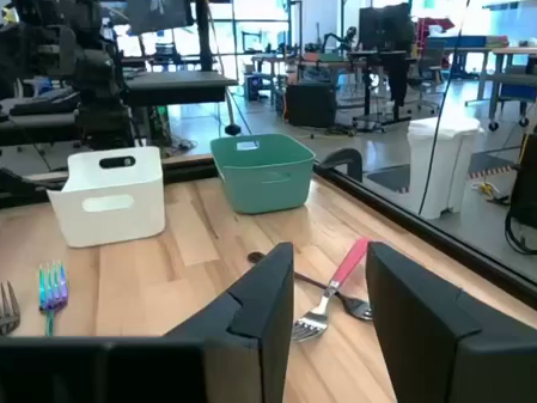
Operator: Rotate the picture 270 degrees clockwise. Does the dark fork at <4, 315> end up below or above the red-handled metal fork at <312, 324>?
Robot: below
Operator: If this photo were cut into a left photo and a right photo, which one, right or left, would the dark fork at <4, 315> mostly be missing from?
Robot: right
